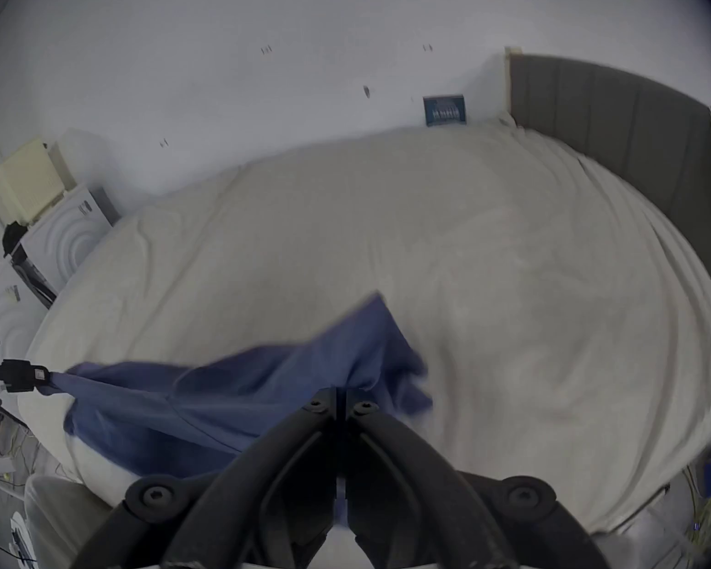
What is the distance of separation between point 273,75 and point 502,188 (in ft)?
3.090

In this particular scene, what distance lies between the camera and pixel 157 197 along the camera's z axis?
3.665 ft

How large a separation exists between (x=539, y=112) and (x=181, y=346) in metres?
1.131

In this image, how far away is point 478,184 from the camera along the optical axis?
470 millimetres

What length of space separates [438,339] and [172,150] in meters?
1.384

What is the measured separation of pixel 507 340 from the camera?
25.5cm

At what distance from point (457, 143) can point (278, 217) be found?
0.556m

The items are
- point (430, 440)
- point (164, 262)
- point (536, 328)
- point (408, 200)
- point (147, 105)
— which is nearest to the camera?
point (430, 440)

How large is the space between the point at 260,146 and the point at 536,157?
41.09 inches

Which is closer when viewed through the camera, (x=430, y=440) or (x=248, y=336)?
(x=430, y=440)

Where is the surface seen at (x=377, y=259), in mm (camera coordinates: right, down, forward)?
(32, -36, 382)

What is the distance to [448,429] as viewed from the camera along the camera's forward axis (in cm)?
21.0

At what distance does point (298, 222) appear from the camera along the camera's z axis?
501 millimetres

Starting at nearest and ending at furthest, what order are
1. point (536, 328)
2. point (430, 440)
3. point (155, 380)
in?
point (430, 440)
point (536, 328)
point (155, 380)

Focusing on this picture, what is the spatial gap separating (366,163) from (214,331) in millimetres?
560

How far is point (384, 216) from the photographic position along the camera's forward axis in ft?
1.493

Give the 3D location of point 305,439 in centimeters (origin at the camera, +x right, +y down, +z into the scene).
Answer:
(-1.5, 4.9, 7.2)

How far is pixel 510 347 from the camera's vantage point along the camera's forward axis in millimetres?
248

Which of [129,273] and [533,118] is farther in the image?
[533,118]

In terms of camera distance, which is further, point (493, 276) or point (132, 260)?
point (132, 260)

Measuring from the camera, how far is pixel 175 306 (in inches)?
15.66

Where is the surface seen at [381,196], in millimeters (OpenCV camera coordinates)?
(53, -177, 506)

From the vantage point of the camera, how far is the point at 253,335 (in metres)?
0.330
